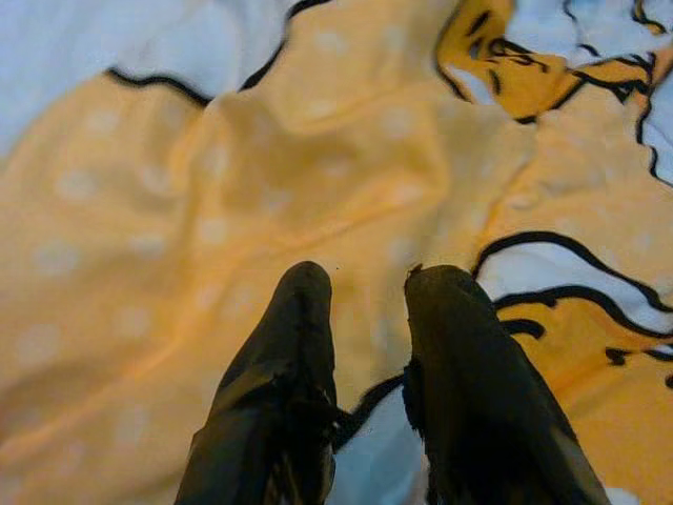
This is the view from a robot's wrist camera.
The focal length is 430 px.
The spot at (61,452) is how far from the camera in centimeters? Answer: It's 12.1 centimeters away.
Distance of the spot at (225,84) from the lens in centimeters? Answer: The depth is 19.6 centimeters.
Distance from camera to the spot at (363,180): does it exceed 10 centimeters? Yes or no? Answer: yes
